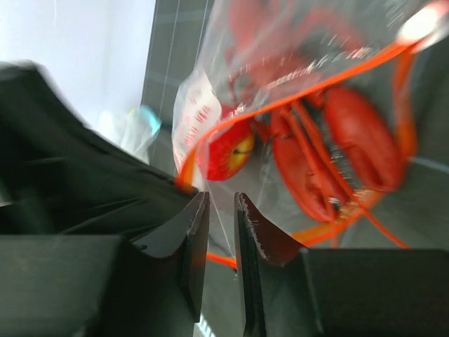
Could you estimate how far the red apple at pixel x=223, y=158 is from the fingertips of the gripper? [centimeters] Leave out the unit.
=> 12.4
